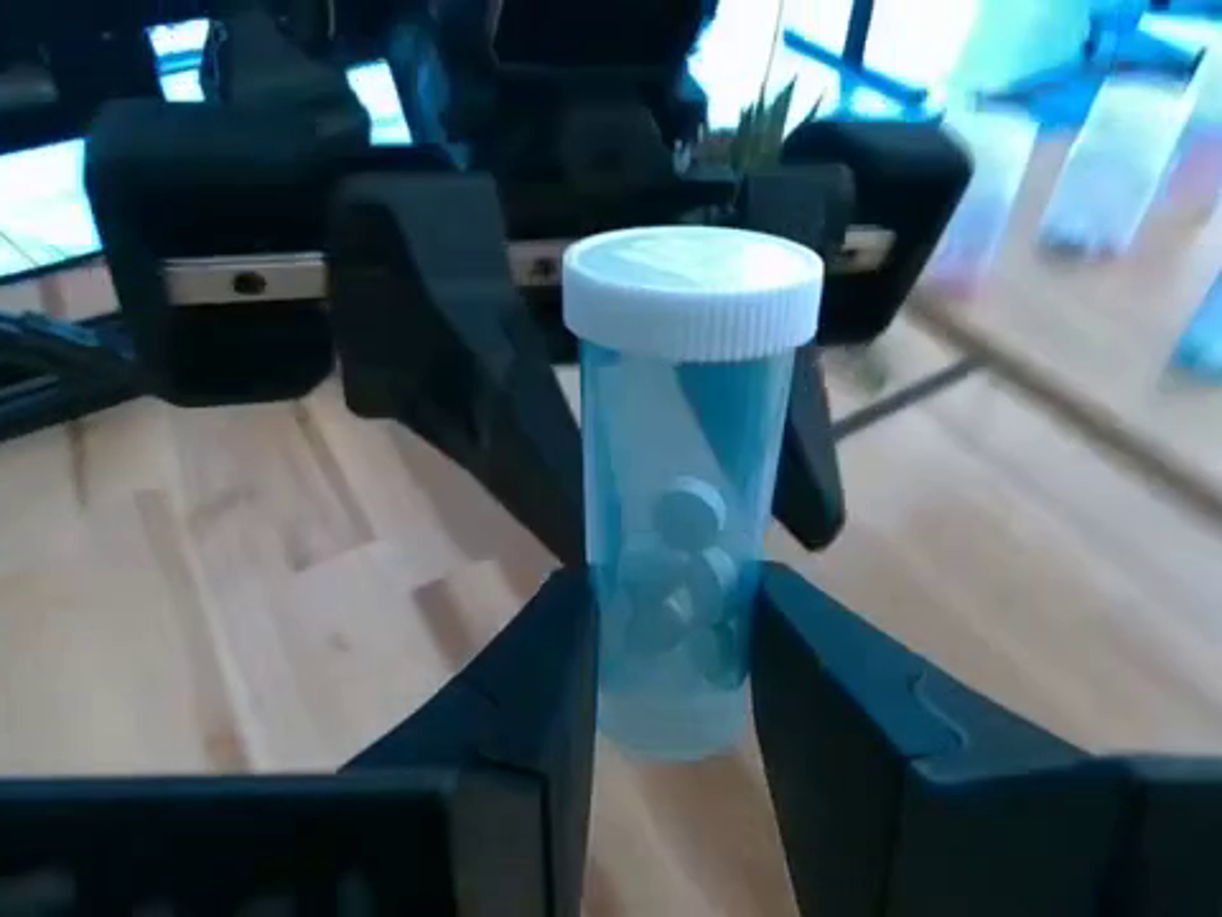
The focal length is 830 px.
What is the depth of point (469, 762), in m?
0.060
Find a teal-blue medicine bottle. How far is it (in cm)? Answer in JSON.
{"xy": [691, 296], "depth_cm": 8.3}
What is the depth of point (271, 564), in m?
0.408
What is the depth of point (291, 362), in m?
0.183
